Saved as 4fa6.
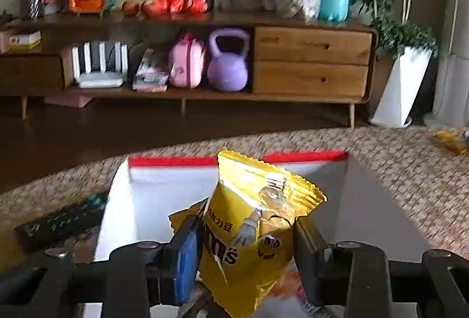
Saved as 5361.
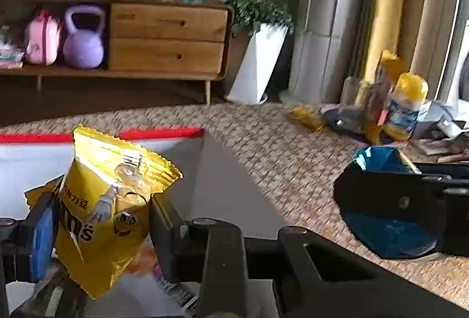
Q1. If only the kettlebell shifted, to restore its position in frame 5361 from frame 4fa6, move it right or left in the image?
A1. Left.

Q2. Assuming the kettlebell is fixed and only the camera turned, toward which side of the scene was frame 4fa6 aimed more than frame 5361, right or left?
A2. Left.

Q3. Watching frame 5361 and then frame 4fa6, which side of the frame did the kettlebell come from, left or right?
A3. Left.

